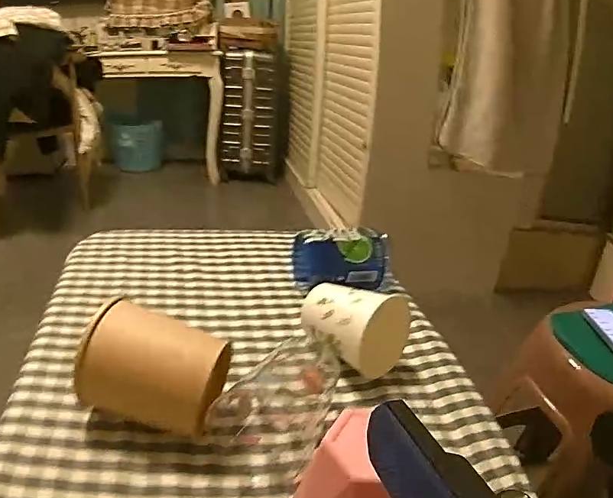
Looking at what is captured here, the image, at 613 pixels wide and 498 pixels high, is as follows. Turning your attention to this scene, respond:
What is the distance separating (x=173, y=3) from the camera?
7.382ft

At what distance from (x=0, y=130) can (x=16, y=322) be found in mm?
742

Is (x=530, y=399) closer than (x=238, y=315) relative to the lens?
No

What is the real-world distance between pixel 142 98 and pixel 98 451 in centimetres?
258.3

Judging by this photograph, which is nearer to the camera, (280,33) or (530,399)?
(530,399)

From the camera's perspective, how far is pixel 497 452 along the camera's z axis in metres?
0.323

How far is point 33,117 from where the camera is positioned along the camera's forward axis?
1384mm

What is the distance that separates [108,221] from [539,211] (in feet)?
5.730

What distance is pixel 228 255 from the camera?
57.3cm

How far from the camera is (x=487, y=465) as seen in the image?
0.311m

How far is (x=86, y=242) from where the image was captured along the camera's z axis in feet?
1.839

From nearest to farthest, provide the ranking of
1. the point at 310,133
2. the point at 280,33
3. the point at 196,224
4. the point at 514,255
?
the point at 514,255 → the point at 196,224 → the point at 310,133 → the point at 280,33

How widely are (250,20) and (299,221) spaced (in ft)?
3.709

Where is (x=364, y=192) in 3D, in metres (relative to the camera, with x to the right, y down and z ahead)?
(0.181, -0.170, 1.418)

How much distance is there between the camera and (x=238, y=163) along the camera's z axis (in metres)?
2.453

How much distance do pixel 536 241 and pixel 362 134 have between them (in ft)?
2.616

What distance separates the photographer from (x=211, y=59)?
2188 mm

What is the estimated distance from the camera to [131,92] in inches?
98.65

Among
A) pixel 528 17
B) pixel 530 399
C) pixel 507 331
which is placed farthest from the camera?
pixel 507 331

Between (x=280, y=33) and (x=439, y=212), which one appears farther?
(x=280, y=33)

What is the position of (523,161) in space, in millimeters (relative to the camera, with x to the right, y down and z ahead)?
(753, -290, 1463)

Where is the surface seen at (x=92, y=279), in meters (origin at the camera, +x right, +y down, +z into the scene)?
(-0.233, 0.033, 0.478)

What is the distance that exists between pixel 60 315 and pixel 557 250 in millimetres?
1831
